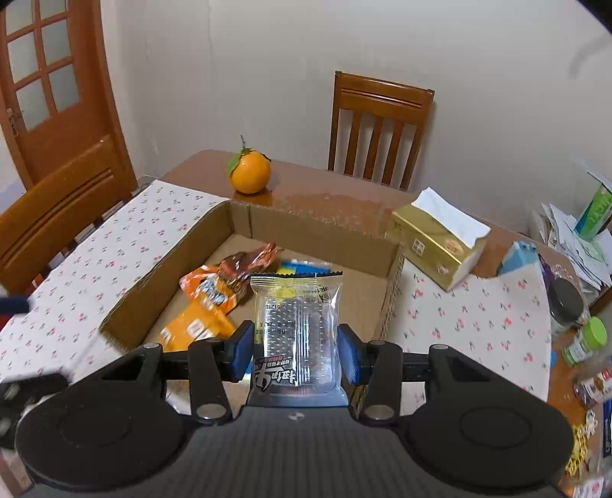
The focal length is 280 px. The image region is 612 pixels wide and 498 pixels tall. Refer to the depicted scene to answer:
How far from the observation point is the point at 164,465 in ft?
0.123

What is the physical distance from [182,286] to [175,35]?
4.822 feet

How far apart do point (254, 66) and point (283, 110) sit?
25.1cm

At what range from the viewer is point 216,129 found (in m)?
1.369

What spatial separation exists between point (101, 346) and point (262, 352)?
29.7 cm

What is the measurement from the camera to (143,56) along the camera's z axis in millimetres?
1162

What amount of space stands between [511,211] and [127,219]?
1372mm

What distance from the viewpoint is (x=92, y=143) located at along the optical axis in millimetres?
1458

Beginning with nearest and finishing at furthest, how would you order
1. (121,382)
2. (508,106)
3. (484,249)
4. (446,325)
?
(121,382)
(446,325)
(484,249)
(508,106)

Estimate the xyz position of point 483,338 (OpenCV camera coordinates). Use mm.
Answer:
(248, 100, 311)

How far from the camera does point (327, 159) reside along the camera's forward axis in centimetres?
124.5

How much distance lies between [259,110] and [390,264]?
1.154m

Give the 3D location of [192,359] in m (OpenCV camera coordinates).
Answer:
(-0.033, 0.030, 0.081)

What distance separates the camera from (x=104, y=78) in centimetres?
120.6

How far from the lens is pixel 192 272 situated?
1.117ft

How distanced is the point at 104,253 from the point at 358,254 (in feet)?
1.358

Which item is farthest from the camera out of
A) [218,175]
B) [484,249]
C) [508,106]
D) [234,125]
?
[234,125]

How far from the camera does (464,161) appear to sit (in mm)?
963

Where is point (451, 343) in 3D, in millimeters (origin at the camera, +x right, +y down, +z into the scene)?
(193, 100, 310)

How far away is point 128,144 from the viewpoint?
5.601ft

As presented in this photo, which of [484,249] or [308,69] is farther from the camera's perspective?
[308,69]

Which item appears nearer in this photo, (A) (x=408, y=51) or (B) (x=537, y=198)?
(A) (x=408, y=51)
